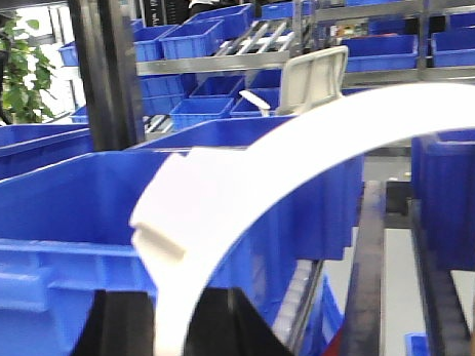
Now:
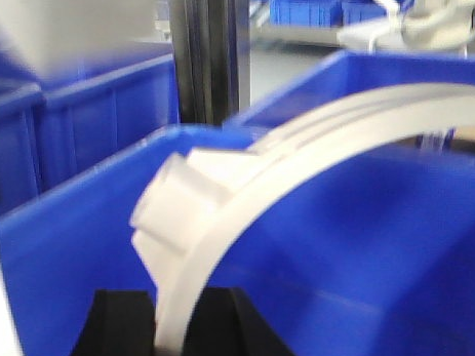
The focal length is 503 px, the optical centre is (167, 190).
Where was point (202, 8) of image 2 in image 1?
[106, 90]
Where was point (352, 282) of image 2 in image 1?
hidden
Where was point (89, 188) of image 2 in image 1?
[37, 177]
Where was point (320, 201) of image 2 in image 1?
hidden
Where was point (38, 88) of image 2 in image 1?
out of view
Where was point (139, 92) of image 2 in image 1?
[64, 152]
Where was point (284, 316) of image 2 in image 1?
hidden
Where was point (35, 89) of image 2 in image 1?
out of view
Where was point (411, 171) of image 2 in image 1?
hidden
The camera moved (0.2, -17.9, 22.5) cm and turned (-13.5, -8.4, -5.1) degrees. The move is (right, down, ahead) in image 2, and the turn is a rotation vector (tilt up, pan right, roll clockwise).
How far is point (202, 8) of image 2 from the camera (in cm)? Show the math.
Match in image 1: (106, 90)
Lens distortion: small
Corrected for the turn = (106, 90) rotated by (13.5, 8.4, 5.1) degrees = (194, -43)
Disparity in y = -43 - 8 = -51 px
Pixels from centre = -43 - 190 = -233 px
Depth = (focal length * move down - pixels from centre * move ahead) / disparity = (503 * (-17.9) - (-233) * 22.5) / (-51) = (-9003.7 - (-5242.5)) / (-51) = -3761.2 / (-51) = 73.7 cm
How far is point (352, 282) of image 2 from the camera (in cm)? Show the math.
Match in image 1: hidden, so can't triangulate
Estimated depth ≈ 48.4 cm
